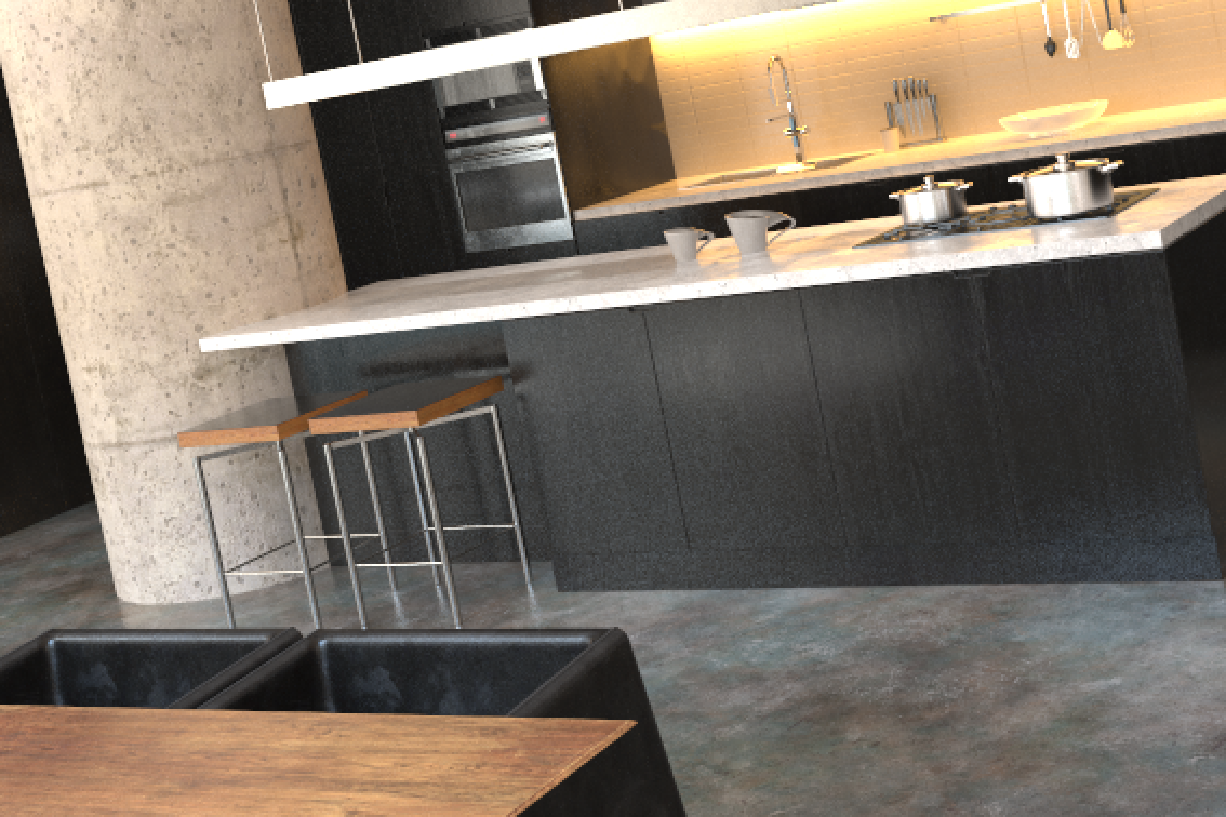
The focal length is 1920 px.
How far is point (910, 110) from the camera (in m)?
9.229
